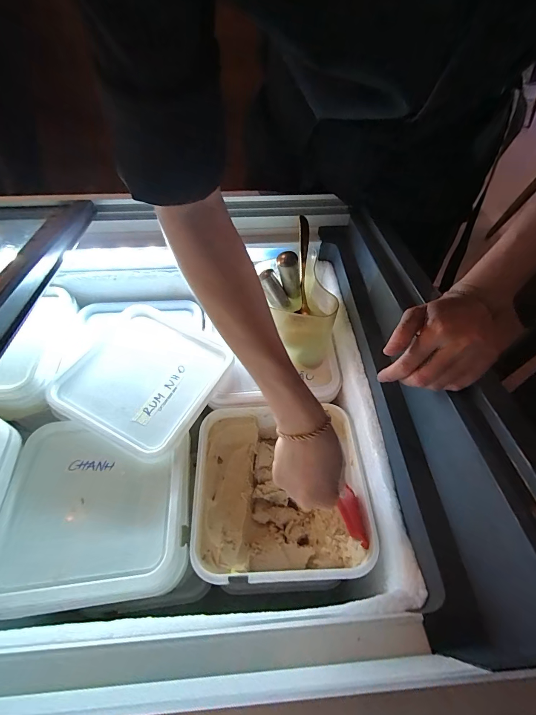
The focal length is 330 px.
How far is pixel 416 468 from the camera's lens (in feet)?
1.128

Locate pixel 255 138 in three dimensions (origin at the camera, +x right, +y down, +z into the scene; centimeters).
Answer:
(-1.8, -30.2, 45.3)

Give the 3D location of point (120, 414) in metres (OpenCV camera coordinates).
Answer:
(-0.217, 0.084, 0.484)

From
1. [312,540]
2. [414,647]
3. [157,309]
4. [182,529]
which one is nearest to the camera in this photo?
[414,647]

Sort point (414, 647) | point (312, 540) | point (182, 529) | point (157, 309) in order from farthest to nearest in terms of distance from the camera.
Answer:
point (157, 309), point (312, 540), point (182, 529), point (414, 647)

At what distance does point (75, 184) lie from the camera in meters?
1.389

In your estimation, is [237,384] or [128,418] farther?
[237,384]

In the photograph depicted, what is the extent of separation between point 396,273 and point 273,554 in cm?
42.5

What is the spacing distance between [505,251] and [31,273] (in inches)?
19.46

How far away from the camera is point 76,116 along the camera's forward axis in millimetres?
1337

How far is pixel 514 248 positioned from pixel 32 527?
61.2 centimetres

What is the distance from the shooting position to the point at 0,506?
1.335 feet

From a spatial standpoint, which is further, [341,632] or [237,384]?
[237,384]

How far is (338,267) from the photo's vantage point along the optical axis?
55.9 cm

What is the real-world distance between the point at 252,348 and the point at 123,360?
326mm

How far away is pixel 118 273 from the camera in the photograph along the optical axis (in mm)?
588

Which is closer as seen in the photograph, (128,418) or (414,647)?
(414,647)

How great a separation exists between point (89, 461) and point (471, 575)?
46.7cm

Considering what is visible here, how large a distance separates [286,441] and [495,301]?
0.797ft

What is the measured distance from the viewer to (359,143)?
1.337 ft

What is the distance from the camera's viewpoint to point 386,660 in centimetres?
24.1

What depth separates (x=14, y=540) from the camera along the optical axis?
15.61 inches

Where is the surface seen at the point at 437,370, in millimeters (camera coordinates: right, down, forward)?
(151, 12, 294)
